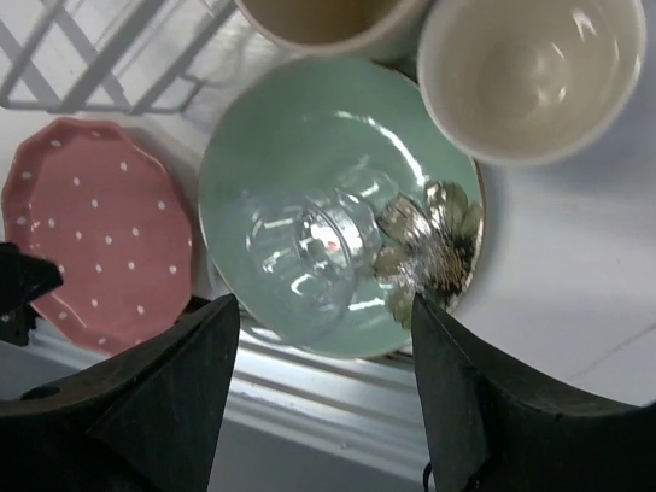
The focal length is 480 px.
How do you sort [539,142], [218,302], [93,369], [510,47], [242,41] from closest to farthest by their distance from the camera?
[93,369] < [218,302] < [539,142] < [510,47] < [242,41]

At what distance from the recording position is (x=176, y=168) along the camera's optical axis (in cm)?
36.9

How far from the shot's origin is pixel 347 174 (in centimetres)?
31.6

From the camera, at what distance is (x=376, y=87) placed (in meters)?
0.285

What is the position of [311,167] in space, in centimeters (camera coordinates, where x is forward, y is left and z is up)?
(32.3, 1.1, 5.4)

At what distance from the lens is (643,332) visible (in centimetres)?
28.1

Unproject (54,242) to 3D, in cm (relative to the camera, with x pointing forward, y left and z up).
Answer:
(41.8, 24.0, 0.3)

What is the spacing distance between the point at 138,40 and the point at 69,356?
11.75 inches

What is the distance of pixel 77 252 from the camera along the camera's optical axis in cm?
41.2

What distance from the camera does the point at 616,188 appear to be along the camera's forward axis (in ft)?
0.881

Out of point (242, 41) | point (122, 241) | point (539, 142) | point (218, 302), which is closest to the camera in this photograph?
point (218, 302)

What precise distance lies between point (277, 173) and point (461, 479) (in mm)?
270

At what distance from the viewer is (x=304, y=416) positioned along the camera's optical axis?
37.8cm

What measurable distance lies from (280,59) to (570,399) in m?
0.299

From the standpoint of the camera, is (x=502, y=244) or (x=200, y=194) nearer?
(x=502, y=244)

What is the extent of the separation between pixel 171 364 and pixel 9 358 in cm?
50.4

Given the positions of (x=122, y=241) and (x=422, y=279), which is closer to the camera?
(x=422, y=279)

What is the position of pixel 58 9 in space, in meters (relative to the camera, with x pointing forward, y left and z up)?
(0.374, 0.211, 0.186)

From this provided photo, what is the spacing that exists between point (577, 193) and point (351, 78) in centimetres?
15.2

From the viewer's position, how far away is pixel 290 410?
1.252 ft

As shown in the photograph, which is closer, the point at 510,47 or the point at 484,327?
the point at 510,47

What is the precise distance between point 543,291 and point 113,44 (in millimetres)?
358

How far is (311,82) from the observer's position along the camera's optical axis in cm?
29.9
